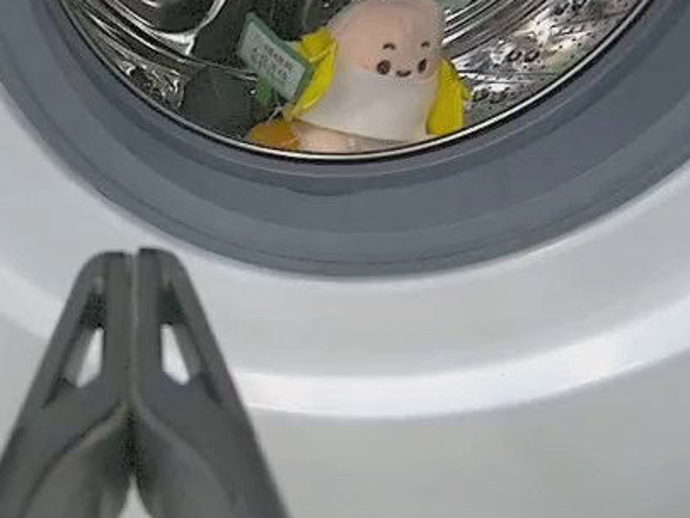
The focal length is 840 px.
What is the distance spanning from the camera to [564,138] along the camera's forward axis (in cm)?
43.7

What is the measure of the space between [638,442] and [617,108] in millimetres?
184

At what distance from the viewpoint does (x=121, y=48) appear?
1.474 ft

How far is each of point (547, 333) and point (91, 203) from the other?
0.798 ft

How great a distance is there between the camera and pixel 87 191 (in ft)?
1.312

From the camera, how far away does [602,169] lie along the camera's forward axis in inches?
16.32

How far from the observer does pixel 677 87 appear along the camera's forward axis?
0.405 metres

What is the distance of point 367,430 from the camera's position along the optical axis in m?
0.470

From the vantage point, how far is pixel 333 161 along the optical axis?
18.54 inches

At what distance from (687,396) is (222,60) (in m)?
0.309

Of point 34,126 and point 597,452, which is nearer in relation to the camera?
point 34,126

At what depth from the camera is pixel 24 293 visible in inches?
16.53

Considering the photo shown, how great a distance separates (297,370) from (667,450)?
206 mm

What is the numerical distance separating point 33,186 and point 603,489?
36.4 centimetres

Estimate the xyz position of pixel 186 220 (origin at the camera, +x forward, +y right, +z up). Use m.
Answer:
(0.413, -0.079, 0.019)

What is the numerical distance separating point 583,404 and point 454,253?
0.367 feet

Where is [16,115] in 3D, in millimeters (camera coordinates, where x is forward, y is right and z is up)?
(373, -153, 68)

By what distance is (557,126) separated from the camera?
0.446 metres

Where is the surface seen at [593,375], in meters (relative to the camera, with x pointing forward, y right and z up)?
(0.460, 0.123, -0.060)
